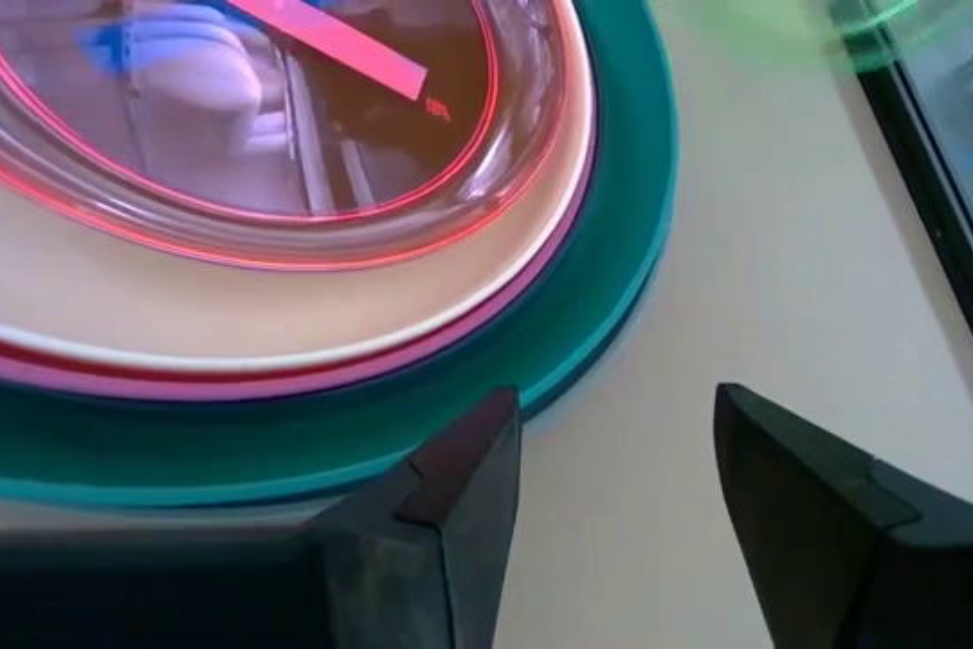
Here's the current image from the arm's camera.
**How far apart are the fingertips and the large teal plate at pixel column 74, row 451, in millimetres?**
About 97 mm

